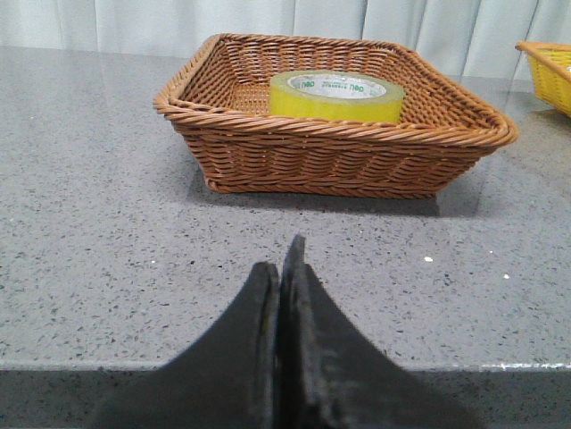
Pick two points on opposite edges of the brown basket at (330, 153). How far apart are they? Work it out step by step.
Actual size: about 22.9 cm
Edges: (157, 110), (512, 122)
Size in pixels = sqrt((512 - 157)^2 + (122 - 110)^2) = 355 px
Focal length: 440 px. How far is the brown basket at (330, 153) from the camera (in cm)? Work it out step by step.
Depth = focal length * actual size / size in pixels = 440 * 22.9 / 355 = 28.4 cm
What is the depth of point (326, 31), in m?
0.724
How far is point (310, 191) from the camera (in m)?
0.317
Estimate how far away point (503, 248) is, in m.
0.274
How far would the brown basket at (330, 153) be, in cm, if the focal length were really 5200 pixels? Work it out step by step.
Depth = focal length * actual size / size in pixels = 5200 * 22.9 / 355 = 335.4 cm
